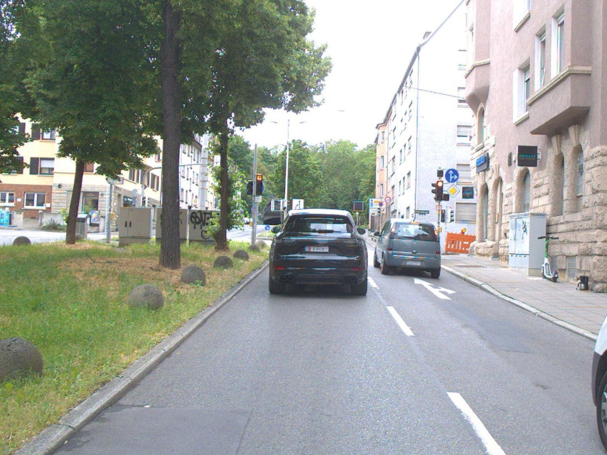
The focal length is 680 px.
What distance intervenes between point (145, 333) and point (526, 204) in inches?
718

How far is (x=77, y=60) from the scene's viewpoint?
1425 centimetres

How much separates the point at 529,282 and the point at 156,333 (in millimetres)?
12107

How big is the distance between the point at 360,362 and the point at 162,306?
137 inches

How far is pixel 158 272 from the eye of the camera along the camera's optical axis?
14134mm

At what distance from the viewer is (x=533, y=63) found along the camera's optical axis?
2026 cm

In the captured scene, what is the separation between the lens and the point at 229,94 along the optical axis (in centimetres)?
2100

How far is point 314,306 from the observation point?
11761 mm

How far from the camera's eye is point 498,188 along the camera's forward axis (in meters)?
26.8

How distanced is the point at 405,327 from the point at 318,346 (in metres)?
1.95

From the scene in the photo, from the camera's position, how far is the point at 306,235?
1297 cm

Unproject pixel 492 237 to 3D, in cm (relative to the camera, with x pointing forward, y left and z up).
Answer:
(2694, -759, -39)

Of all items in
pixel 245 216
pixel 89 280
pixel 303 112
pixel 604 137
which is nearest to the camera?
pixel 89 280

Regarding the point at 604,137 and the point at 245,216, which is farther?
the point at 245,216

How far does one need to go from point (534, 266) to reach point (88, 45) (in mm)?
13280

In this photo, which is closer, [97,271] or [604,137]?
[97,271]

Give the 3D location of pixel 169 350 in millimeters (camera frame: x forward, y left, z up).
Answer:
(7576, 1460, -1287)

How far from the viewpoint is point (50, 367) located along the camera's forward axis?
6002 mm

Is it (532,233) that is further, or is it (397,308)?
(532,233)

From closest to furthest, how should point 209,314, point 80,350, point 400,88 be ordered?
point 80,350 → point 209,314 → point 400,88

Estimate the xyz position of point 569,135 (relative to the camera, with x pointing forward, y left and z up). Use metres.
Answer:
(18.51, -7.40, 2.45)

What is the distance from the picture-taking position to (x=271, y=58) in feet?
48.3

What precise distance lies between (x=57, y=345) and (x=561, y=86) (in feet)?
49.3
